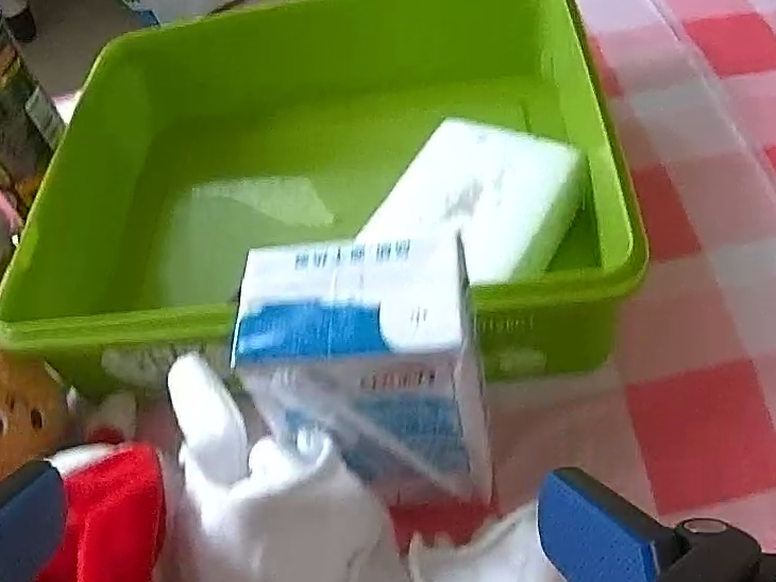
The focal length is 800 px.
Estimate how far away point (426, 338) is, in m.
0.201
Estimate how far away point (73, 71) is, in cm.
116.9
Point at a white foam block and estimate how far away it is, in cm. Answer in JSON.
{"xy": [504, 189], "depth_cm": 31.7}
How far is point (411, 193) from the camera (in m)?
0.333
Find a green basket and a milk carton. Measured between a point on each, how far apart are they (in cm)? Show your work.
Green basket: at (226, 136), depth ~ 44.4 cm
Milk carton: at (356, 342), depth ~ 20.6 cm
Offset in the image plane ~ 11.6 cm
Depth offset = 44.4 - 20.6 = 23.8 cm
Straight-line distance = sqrt(offset in the image plane**2 + depth offset**2) = sqrt(11.6**2 + 23.8**2) = 26.5 cm
